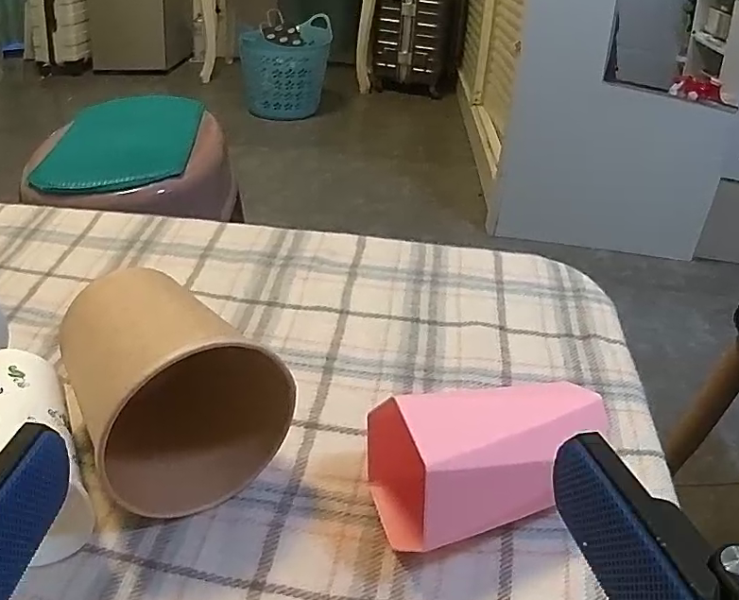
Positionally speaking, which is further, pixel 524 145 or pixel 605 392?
pixel 524 145

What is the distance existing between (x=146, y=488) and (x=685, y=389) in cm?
115.1

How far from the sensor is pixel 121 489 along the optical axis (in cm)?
21.4

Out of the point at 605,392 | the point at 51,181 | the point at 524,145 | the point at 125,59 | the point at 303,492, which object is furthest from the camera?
the point at 125,59

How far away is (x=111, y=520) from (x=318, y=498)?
0.311 feet

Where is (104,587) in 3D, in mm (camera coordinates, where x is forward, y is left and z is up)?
(202, 106, -121)

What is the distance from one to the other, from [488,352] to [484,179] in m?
1.415

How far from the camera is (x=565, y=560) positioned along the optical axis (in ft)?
0.764

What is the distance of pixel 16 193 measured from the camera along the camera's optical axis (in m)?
1.488

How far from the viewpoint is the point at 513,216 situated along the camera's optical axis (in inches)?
57.31

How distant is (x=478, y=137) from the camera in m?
1.819

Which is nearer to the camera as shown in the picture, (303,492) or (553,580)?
(553,580)

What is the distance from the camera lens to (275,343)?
33.5cm

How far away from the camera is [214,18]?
7.595 feet

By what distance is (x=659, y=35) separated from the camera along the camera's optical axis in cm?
115.7

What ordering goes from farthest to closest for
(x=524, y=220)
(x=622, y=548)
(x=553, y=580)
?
(x=524, y=220)
(x=553, y=580)
(x=622, y=548)

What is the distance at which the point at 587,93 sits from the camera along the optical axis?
4.059 feet

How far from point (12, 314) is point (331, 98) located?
2.134 m

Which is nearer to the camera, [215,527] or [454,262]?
[215,527]

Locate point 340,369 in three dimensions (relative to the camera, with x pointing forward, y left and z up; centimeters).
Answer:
(32.3, 1.6, -3.9)

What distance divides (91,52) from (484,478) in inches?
113.05

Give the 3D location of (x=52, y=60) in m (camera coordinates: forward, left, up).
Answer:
(2.430, 1.574, 1.196)

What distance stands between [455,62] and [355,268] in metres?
2.291
